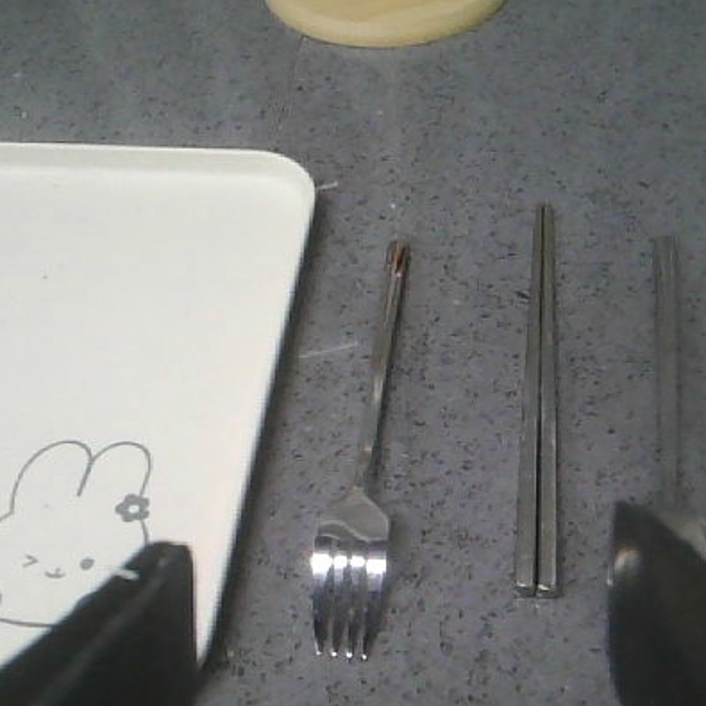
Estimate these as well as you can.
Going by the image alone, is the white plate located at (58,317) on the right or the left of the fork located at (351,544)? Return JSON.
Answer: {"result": "left"}
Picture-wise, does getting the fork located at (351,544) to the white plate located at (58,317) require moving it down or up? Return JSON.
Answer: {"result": "up"}
